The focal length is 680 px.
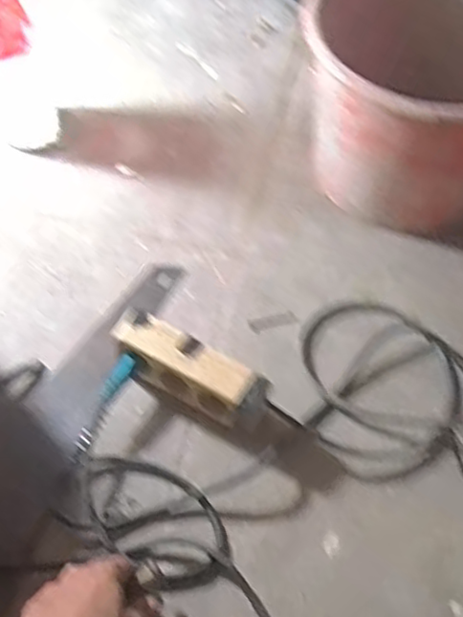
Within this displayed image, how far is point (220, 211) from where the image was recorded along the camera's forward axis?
0.830 m

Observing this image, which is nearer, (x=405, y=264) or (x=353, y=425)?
(x=353, y=425)

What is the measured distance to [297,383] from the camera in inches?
27.41

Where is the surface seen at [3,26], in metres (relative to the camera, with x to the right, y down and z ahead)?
(-0.254, -0.312, 0.762)

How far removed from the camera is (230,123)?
91.3cm

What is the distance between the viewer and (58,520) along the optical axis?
592 mm

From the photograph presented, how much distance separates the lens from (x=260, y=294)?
76.0 cm

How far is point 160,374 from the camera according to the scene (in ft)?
2.167

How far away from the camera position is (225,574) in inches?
23.09

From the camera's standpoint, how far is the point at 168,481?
2.044ft

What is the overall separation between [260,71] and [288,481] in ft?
1.984

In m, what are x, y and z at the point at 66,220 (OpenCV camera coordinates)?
(-0.191, -0.101, 0.781)

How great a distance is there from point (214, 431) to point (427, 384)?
221 mm

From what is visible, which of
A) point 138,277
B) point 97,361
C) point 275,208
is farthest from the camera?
point 275,208

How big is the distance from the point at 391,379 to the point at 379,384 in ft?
0.046

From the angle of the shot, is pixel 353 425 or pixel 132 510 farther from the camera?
pixel 353 425

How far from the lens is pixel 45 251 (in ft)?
2.471

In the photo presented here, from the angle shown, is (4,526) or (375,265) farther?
(375,265)

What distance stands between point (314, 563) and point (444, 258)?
0.389m

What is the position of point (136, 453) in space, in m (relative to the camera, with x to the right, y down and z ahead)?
(-0.091, 0.140, 0.639)

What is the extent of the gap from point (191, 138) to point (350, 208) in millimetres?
224

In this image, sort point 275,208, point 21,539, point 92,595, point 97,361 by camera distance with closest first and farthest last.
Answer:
point 92,595, point 21,539, point 97,361, point 275,208

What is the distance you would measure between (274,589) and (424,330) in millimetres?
320
